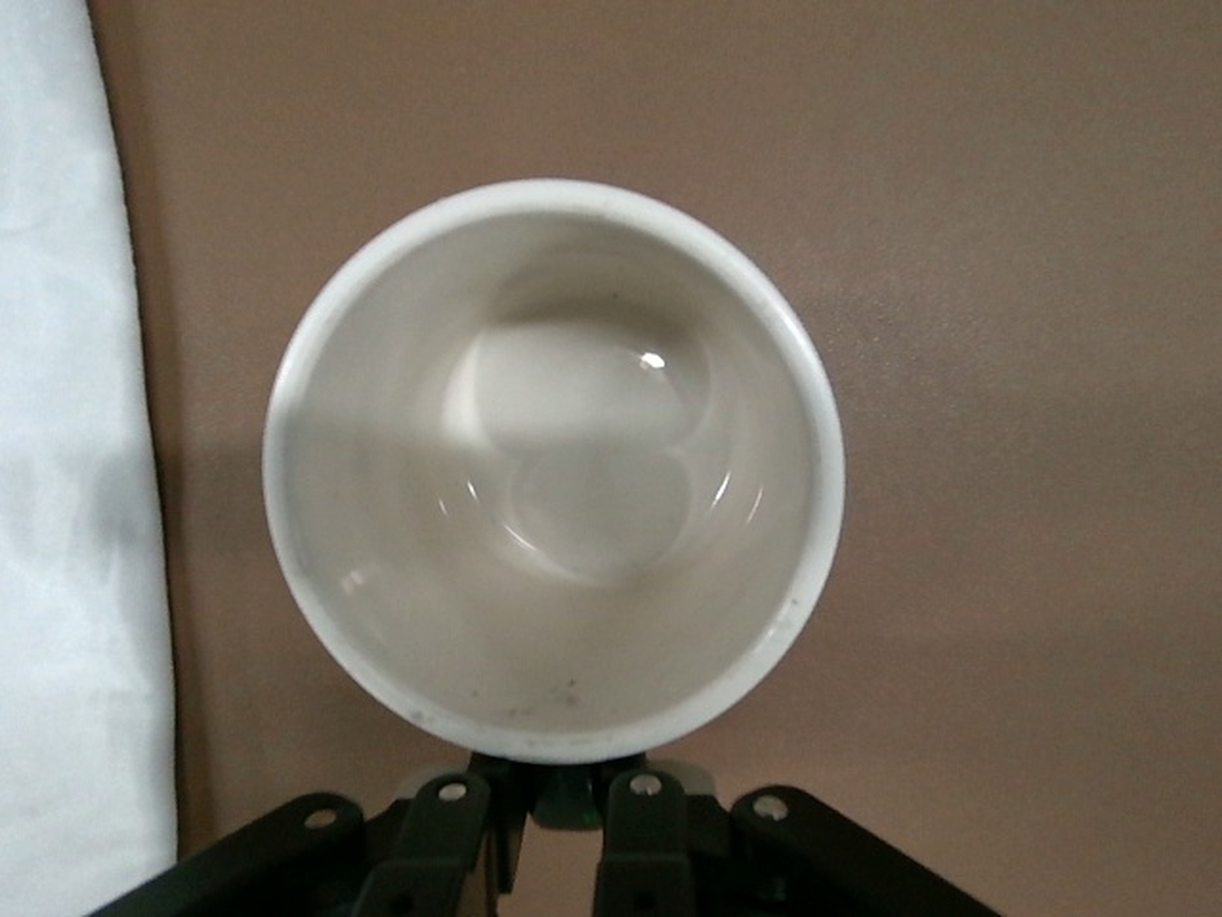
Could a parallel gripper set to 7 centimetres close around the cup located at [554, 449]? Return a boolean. False
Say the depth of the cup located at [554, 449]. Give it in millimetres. The depth is 201 millimetres.
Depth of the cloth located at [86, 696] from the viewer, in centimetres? 20.9 centimetres from the camera.
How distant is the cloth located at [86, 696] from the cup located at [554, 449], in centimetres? approx 15.2 centimetres
